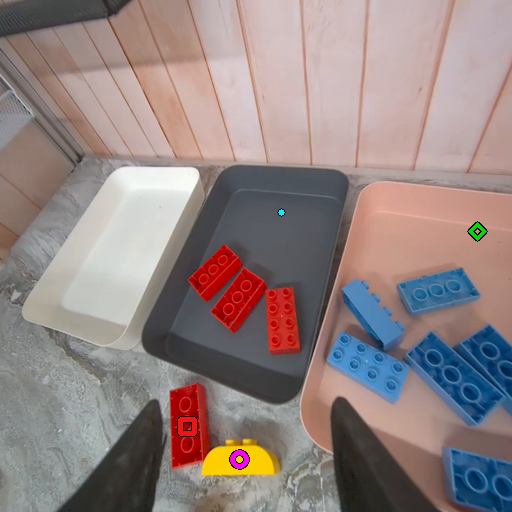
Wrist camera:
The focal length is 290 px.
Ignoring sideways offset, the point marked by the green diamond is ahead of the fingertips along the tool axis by 22.7 cm.
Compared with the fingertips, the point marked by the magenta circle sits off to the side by 0.3 cm left.
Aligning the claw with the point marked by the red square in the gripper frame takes 5.4 cm left and 18.4 cm down.
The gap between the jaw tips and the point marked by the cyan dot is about 33.0 cm.
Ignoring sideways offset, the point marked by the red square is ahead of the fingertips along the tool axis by 11.8 cm.
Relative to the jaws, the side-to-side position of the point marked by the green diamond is 26.1 cm right.
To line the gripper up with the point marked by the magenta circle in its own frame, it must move 16.9 cm down.
